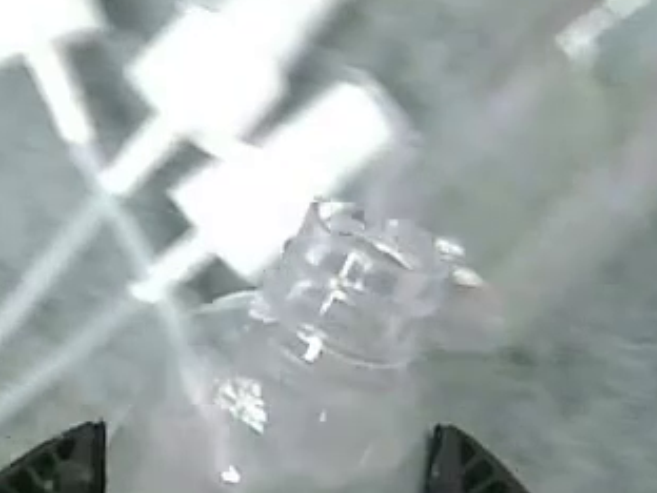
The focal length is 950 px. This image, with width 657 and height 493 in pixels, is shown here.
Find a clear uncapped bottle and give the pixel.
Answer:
(350, 293)

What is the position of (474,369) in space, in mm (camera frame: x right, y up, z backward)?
(31, -27, -210)

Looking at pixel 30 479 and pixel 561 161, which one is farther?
pixel 561 161

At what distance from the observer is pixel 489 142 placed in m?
0.20

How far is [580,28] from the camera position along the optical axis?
20.1cm

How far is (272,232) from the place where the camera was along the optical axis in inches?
7.55

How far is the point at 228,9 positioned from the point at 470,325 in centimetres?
8.3

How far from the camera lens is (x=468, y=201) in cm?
20.4

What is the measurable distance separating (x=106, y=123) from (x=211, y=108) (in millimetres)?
22

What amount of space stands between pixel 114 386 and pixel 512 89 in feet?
0.34

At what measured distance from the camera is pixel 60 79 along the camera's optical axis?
0.18 metres

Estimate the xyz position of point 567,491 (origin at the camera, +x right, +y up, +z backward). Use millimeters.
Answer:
(53, -55, -219)

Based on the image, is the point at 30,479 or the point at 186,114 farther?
the point at 186,114

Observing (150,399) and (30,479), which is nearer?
(30,479)

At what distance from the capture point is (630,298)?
0.21 m

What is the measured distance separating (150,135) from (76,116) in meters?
0.01

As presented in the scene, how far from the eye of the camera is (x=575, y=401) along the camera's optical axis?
21.4cm

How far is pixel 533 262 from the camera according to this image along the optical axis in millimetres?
208
